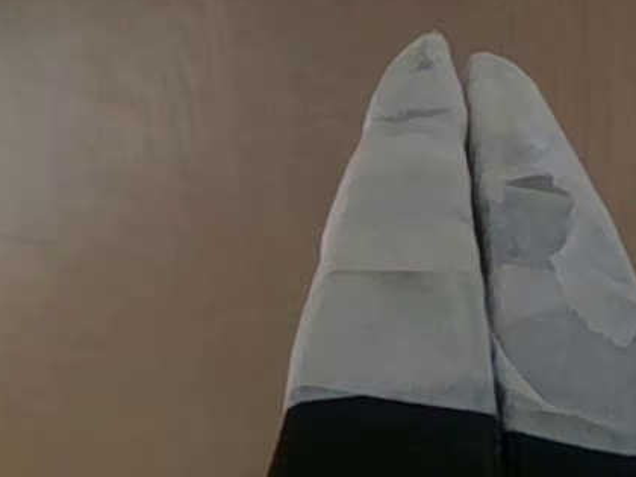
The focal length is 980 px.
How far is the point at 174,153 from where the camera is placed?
1.558ft

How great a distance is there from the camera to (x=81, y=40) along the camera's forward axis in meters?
0.475

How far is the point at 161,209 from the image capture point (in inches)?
19.39

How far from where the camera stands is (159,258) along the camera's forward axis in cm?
50.5

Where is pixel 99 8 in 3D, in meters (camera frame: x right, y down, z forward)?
(-0.104, -0.110, 0.463)

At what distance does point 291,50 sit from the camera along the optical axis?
42.2 centimetres

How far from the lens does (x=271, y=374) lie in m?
0.500

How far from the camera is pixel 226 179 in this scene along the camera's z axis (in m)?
0.466

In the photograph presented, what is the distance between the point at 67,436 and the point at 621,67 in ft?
1.277

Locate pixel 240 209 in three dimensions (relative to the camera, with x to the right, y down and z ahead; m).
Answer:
(-0.036, -0.015, 0.470)

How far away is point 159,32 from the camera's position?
0.452m

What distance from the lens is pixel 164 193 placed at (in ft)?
1.598

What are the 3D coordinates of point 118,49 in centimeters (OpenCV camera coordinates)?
(-9.5, -9.1, 46.7)

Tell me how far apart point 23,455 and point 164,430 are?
0.118 m
